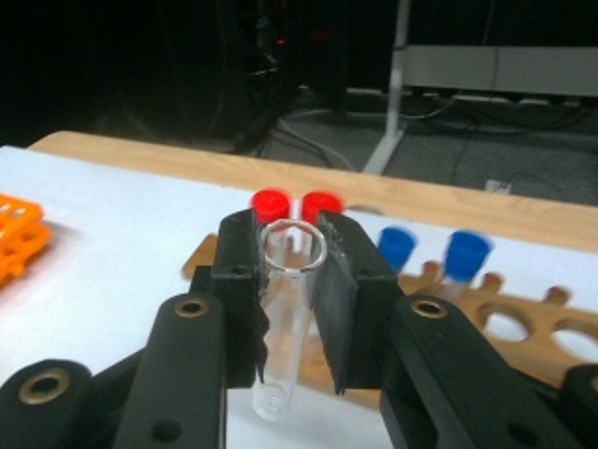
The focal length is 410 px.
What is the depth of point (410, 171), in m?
1.524
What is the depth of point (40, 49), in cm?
136.7
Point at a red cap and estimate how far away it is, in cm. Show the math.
Position in the image: (270, 201)
Edge pixels: (253, 205), (288, 205)
Size in the image = 288 - 253 = 35 px
Physical size ≈ 1.7 cm
Depth = focal length * physical size / size in the image = 410 * 1.7 / 35 = 19.9 cm
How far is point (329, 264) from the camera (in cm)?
8.6
